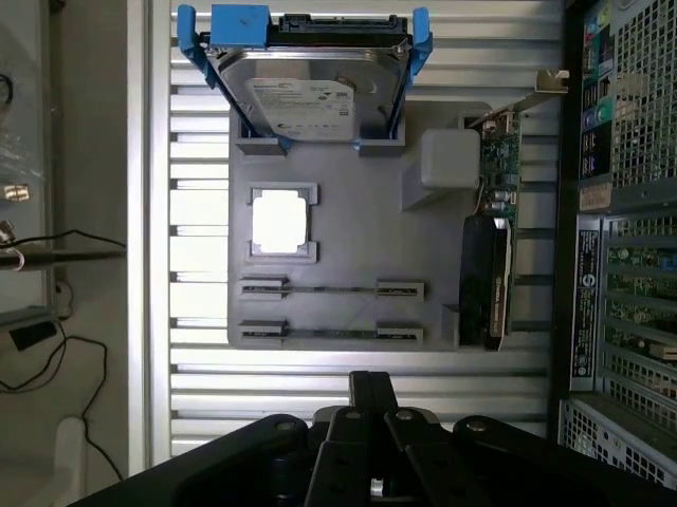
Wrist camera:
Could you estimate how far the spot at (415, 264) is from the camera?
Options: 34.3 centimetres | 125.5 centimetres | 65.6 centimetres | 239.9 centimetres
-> 34.3 centimetres
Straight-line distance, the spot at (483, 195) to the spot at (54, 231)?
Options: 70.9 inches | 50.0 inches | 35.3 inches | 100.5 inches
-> 50.0 inches
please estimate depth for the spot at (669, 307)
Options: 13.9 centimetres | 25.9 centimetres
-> 25.9 centimetres
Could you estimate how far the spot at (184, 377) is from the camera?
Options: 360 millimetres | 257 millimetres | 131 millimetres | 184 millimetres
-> 360 millimetres
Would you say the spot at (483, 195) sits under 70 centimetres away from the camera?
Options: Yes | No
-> Yes
